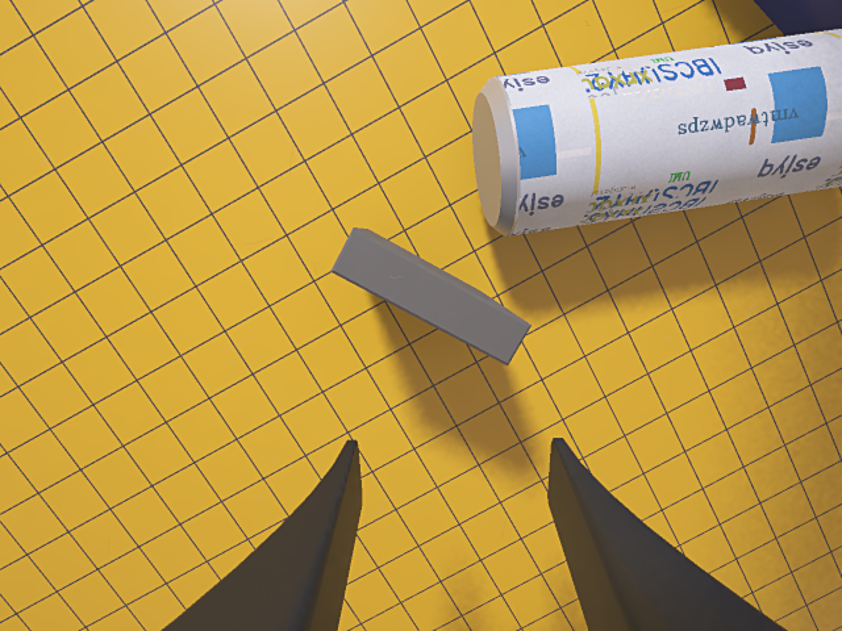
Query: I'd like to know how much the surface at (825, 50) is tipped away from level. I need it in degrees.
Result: 38
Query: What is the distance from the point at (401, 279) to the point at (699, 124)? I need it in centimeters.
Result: 10.4
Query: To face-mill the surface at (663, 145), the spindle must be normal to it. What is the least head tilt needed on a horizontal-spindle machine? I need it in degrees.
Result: 79
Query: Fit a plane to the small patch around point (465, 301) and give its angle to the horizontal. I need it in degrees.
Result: 1
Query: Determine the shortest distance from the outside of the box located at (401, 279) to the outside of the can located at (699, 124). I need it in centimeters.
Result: 2.2
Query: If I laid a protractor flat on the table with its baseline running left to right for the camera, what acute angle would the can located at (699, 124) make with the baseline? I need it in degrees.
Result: 8
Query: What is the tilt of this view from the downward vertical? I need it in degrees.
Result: 10
